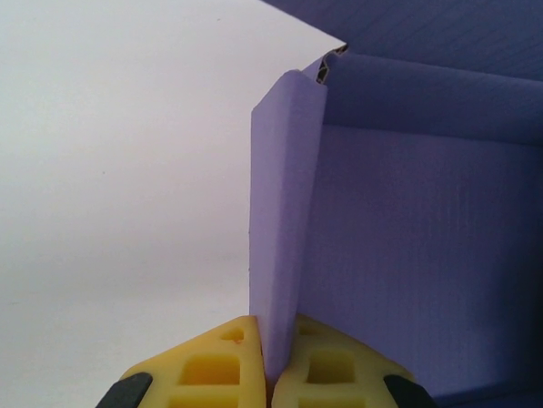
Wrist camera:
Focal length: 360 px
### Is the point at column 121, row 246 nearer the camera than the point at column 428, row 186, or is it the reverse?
the point at column 428, row 186

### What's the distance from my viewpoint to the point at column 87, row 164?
around 0.274m

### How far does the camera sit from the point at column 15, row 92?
around 0.289m

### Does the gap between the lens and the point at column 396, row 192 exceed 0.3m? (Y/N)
N

